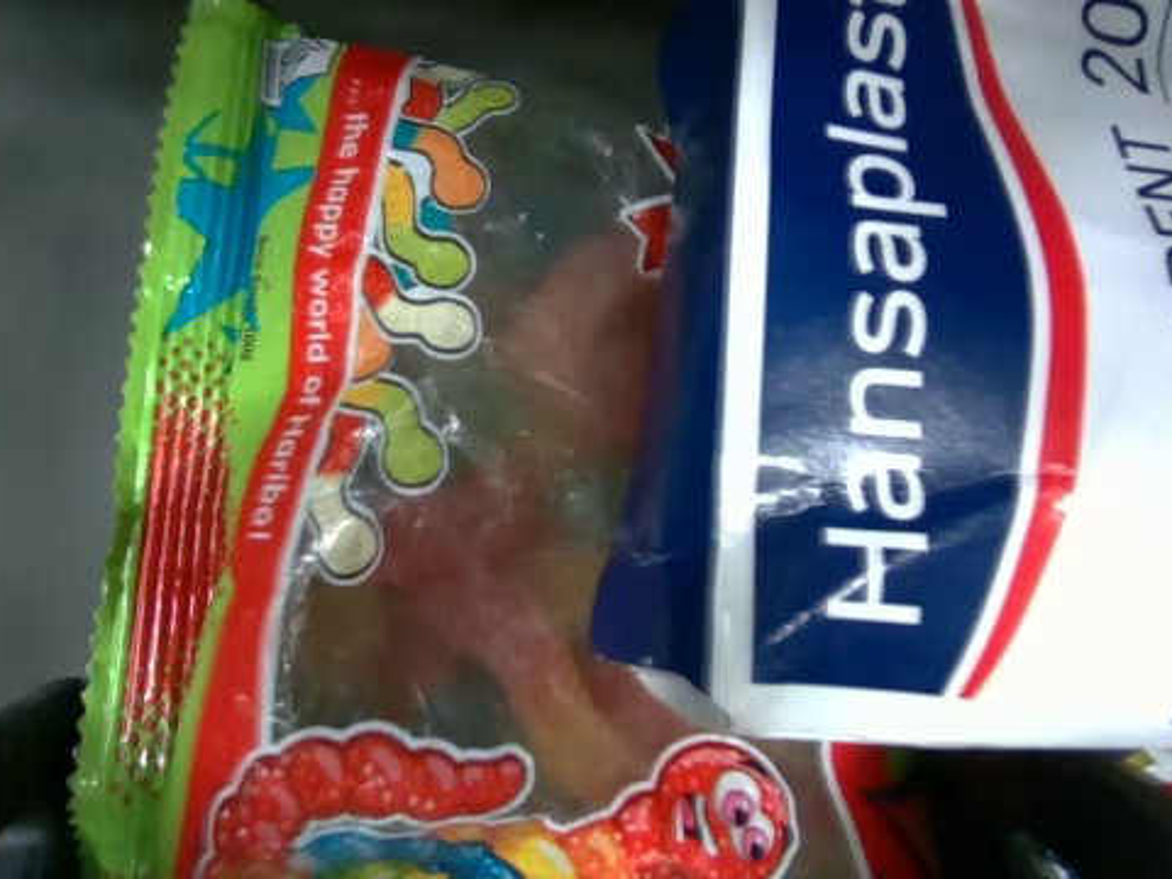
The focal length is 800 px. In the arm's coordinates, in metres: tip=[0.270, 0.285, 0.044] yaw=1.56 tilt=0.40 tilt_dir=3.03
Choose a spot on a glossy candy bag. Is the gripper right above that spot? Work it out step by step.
Glossy candy bag: at (382, 242)
Going straight down, the gripper lands at: (511, 721)
Offset right in the picture: about -0.016 m
Offset up in the picture: about 0.057 m
Picture right, in the arm's axes = (cos(yaw), sin(yaw)) = (cos(1.56), sin(1.56)) = (0.011, 1.000)
Picture up, in the arm's axes = (-sin(yaw), cos(yaw)) = (-1.000, 0.011)
Move = offset right * picture right + offset up * picture up = -0.016 * (0.011, 1.000) + 0.057 * (-1.000, 0.011) = (-0.057, -0.015) m
Target = tip + move = (0.270, 0.285) + (-0.057, -0.015) = (0.213, 0.270) m
Length of the move = sqrt((-0.057)^2 + (-0.015)^2) = 0.059 m
Lined up (within 0.02 m)? 0.059 >= 0.02, so no
